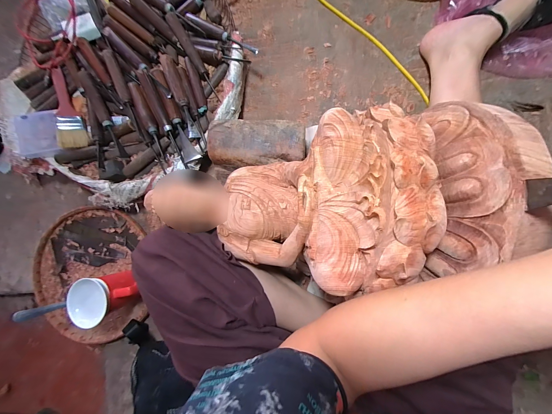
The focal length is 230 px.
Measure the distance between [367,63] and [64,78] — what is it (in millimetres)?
647

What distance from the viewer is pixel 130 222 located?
0.536 meters

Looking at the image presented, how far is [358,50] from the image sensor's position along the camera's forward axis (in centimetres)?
46.5

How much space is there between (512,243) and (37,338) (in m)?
1.045

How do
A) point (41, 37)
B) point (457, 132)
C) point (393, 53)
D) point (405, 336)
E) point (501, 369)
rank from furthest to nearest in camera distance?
1. point (41, 37)
2. point (393, 53)
3. point (501, 369)
4. point (457, 132)
5. point (405, 336)

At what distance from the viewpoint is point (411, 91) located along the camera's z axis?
44.8 cm

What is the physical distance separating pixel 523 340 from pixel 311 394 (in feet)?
0.453

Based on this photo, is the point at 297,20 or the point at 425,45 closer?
the point at 425,45

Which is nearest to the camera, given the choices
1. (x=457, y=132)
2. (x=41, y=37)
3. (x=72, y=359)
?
(x=457, y=132)

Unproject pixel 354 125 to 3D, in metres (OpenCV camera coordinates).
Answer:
(0.092, -0.095, 0.273)

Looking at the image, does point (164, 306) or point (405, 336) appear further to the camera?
point (164, 306)

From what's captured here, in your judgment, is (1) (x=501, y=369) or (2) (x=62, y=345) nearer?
(1) (x=501, y=369)

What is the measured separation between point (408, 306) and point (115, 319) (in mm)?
630

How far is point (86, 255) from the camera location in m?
0.572

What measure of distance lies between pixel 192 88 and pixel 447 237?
47.4cm

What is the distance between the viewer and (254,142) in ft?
1.281

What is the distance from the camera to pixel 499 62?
41.6 centimetres

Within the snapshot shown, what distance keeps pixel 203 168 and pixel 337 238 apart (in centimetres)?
33.7

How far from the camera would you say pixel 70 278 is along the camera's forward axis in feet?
1.907

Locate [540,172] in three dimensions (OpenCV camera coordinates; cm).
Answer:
(20.7, -2.7, 18.2)

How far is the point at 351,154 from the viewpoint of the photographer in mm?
267

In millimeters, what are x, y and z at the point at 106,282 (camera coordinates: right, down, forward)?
(-333, 148, 457)

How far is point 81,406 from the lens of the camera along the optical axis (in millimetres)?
624
